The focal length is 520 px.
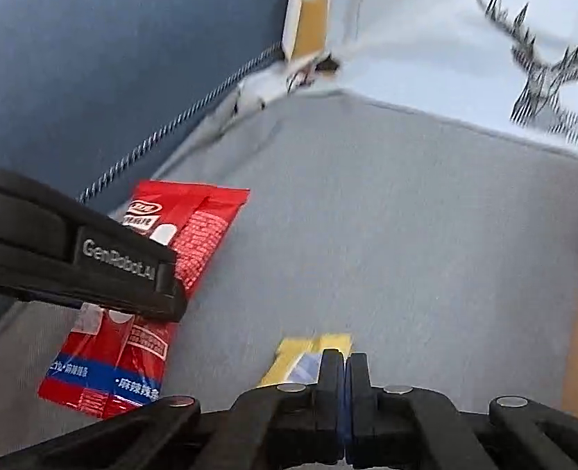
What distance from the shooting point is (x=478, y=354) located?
0.855ft

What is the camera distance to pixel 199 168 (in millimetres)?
410

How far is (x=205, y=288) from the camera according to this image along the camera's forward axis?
1.018 ft

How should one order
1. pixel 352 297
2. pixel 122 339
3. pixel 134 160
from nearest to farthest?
pixel 122 339, pixel 352 297, pixel 134 160

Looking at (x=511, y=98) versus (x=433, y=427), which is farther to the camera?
(x=511, y=98)

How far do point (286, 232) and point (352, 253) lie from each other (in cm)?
4.8

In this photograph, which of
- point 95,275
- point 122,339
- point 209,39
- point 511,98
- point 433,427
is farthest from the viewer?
point 511,98

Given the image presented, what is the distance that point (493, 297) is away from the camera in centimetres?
28.9

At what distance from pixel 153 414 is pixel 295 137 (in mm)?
364

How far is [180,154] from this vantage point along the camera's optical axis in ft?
1.359

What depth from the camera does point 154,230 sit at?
0.817ft

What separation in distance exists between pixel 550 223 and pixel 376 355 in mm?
170

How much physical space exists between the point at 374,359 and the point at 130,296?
147mm

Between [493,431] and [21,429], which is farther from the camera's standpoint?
[21,429]

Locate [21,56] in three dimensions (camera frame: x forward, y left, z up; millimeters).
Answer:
(268, 162, 105)

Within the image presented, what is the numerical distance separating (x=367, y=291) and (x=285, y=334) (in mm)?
56

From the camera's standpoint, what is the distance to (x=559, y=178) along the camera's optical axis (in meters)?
0.369

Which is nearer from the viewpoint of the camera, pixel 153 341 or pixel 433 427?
pixel 433 427

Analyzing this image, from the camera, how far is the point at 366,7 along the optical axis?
552 mm

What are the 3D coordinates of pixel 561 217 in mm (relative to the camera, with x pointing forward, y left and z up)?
(336, -195, 13)

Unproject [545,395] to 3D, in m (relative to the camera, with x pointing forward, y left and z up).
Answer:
(0.237, -0.131, -0.084)

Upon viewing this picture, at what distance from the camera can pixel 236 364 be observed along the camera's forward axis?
10.49 inches

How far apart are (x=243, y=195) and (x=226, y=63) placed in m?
0.220
